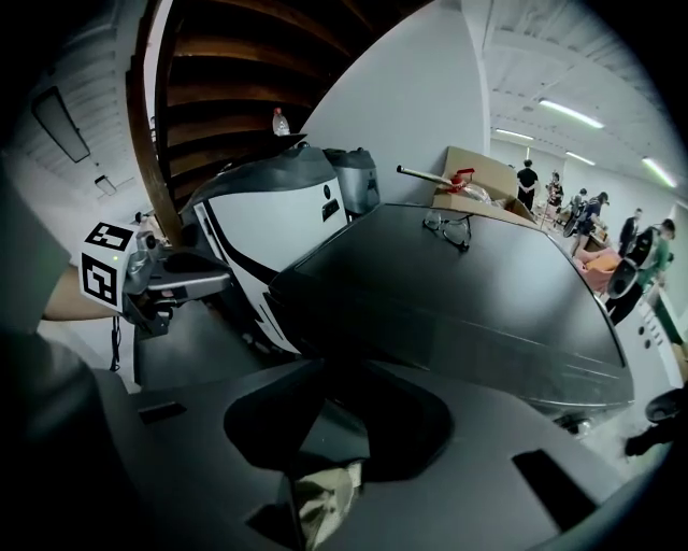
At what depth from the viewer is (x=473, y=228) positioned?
335mm

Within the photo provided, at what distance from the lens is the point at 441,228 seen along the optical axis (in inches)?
13.40

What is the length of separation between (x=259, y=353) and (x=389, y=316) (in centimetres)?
122.0

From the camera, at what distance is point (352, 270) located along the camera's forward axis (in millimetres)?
260

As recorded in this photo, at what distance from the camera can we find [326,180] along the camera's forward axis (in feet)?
1.741

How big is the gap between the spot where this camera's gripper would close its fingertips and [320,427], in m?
0.884

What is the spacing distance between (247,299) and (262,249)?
0.280 m

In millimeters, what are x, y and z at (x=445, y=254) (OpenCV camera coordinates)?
(186, -42, 265)

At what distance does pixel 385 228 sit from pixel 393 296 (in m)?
0.237

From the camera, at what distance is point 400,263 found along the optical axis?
26.2 centimetres

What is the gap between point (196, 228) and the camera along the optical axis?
481mm

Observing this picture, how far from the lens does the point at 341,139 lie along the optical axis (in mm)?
1205

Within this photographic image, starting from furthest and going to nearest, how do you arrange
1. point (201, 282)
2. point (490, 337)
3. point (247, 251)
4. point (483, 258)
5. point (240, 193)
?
point (247, 251)
point (240, 193)
point (483, 258)
point (201, 282)
point (490, 337)

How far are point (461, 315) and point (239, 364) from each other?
1.369 metres

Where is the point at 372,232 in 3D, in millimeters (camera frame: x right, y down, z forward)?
(69, -106, 371)

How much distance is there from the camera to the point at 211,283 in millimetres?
169

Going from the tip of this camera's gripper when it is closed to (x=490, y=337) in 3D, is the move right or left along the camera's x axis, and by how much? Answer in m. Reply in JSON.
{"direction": "right", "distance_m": 0.163}

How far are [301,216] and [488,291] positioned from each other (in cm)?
47.6

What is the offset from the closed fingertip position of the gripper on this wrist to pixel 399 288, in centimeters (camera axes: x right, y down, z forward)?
(8.3, -3.8, 10.6)

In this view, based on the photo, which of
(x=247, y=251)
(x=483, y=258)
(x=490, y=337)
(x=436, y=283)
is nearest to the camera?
(x=490, y=337)

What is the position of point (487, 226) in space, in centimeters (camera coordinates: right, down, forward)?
(38.9, -13.9, 34.2)

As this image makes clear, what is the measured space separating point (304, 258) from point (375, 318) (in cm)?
19.0

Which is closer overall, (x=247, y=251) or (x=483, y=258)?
(x=483, y=258)

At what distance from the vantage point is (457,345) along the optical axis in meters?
0.133

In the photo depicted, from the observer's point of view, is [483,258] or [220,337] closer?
[483,258]

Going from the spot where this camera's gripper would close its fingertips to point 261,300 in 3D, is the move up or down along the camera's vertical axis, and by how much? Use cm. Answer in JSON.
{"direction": "down", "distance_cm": 3.6}

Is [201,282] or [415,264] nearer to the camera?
[201,282]
